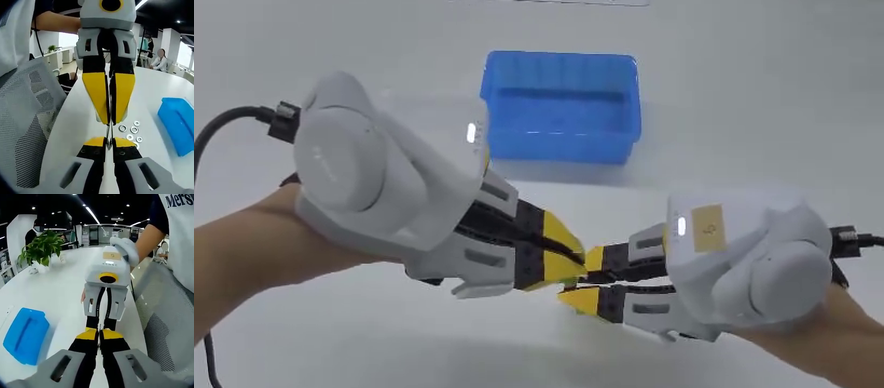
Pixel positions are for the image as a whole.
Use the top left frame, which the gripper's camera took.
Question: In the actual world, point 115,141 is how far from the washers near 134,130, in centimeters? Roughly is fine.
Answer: approx 10cm

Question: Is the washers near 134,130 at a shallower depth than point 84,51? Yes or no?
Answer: No.

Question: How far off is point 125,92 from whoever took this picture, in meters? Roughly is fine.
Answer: 0.07m from the camera.

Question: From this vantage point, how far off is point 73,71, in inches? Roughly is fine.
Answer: Close to 109in.

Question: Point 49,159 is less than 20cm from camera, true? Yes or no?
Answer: Yes.

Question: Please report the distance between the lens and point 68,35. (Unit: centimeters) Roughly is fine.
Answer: Roughly 351cm.

